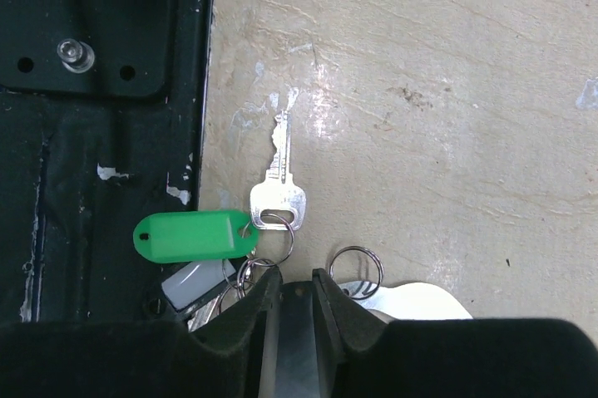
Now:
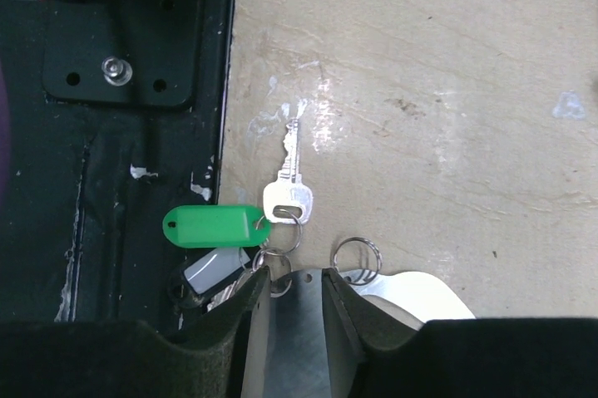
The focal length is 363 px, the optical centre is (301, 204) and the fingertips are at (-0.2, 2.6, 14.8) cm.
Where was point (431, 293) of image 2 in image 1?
[436, 306]
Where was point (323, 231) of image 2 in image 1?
[317, 238]
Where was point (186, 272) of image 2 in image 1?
[164, 284]
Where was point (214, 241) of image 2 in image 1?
[193, 253]
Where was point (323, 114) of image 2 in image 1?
[317, 105]
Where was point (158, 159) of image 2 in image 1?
[129, 157]
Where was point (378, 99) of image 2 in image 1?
[380, 88]
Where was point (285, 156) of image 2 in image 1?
[274, 153]
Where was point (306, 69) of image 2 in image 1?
[297, 53]
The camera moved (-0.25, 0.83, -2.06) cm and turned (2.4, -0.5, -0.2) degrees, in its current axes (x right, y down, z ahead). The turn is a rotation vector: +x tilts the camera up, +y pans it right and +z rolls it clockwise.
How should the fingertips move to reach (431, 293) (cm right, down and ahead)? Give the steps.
Match in image 1: (436, 306)
Lens distortion: small
Without the rotation = (436, 306) rotated by (-2.4, 0.5, 0.2) degrees = (441, 323)
Disparity in y = 323 - 293 = 30 px
Pixels from centre = 323 - 204 = 119 px
Depth = (focal length × move down - pixels from centre × move ahead) / disparity = (363 × 0.83 - 119 × (-2.06)) / 30 = (301.29 - (-245.14)) / 30 = 546.43 / 30 = 18.2 cm
Right of the camera = (x - centre x) × depth / focal length = (431 - 301) × 18.2 / 363 = 6.5 cm
Down from the camera = (y - centre y) × depth / focal length = (293 - 204) × 18.2 / 363 = 4.5 cm
From the fingertips = (right, down, depth) - fingertips = (6.5, 4.5, 18.2) - (-0.2, 2.6, 14.8) = (6.7, 1.9, 3.4) cm
Is that point where the fingertips would close? no
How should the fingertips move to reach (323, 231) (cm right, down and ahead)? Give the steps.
Match in image 1: (317, 238)
Lens distortion: small
Without the rotation = (317, 238) rotated by (-2.4, 0.5, 0.2) degrees = (320, 253)
Disparity in y = 253 - 231 = 22 px
Pixels from centre = 253 - 204 = 49 px
Depth = (focal length × move down - pixels from centre × move ahead) / disparity = (363 × 0.83 - 49 × (-2.06)) / 22 = (301.29 - (-100.94)) / 22 = 402.23 / 22 = 18.3 cm
Right of the camera = (x - centre x) × depth / focal length = (323 - 301) × 18.3 / 363 = 1.1 cm
Down from the camera = (y - centre y) × depth / focal length = (231 - 204) × 18.3 / 363 = 1.4 cm
From the fingertips = (right, down, depth) - fingertips = (1.1, 1.4, 18.3) - (-0.2, 2.6, 14.8) = (1.3, -1.2, 3.5) cm
Is that point where the fingertips would close? no
